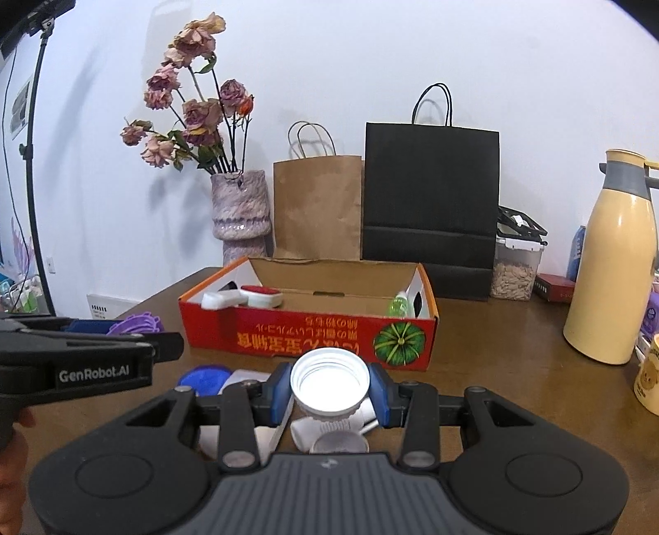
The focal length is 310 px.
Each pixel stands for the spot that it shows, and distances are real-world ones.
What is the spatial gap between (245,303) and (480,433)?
382 mm

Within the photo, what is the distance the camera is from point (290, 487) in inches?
1.89

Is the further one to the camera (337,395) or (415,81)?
(415,81)

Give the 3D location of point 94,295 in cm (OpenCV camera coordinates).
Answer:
(-102.4, -0.8, 103.7)

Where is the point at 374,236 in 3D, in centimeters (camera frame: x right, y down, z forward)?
(8.3, -11.5, 57.5)

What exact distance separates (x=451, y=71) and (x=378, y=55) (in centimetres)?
16.8

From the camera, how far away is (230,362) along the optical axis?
37.4 cm

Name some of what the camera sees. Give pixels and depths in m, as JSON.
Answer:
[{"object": "counter", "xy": [494, 342], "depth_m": 0.409}, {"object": "blue lid", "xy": [206, 379], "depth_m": 0.319}, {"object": "purple cap", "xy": [136, 323], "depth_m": 0.184}, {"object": "white cap", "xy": [330, 381], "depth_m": 0.140}, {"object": "red box", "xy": [313, 333], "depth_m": 0.359}]

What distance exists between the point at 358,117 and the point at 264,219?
316 millimetres

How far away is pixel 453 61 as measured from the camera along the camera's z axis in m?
0.491

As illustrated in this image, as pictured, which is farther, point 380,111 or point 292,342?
point 380,111

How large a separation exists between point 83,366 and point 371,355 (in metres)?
0.311

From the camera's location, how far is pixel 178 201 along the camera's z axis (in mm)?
785

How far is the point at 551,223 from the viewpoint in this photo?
0.569 meters

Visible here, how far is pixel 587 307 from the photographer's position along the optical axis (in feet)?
1.126

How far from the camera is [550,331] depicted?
425 millimetres

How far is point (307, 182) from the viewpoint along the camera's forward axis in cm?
62.5

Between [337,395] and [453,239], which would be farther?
[453,239]
